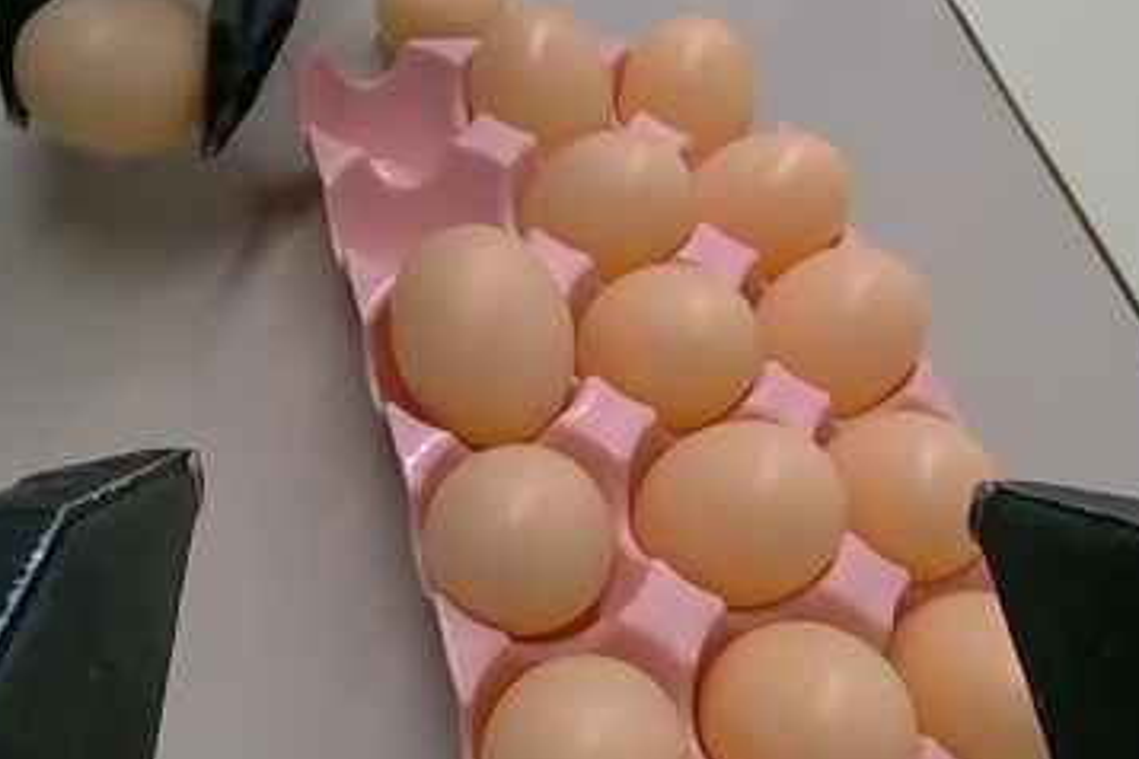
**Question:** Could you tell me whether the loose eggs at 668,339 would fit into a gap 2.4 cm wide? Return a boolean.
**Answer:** False

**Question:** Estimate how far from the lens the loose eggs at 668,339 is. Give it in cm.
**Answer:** Roughly 28.0 cm.

